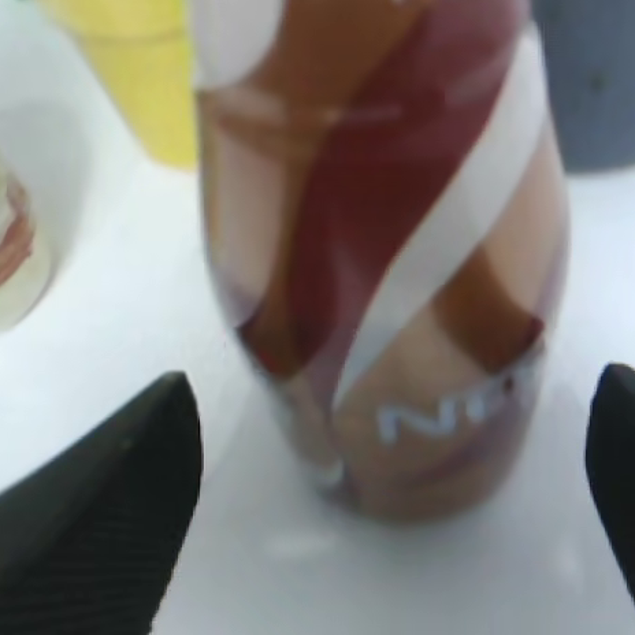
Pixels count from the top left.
The bottle at column 7, row 257 lies ahead of the gripper tips, along the gripper axis, by 57 millimetres.
Lining up the fingers on the yellow cup at column 129, row 22 means moving them 63 millimetres left and 63 millimetres up.
The camera sees the yellow cup at column 129, row 22 at a depth of 163 millimetres.
The off-center distance of the bottle at column 7, row 257 from the gripper centerline is 95 millimetres left.
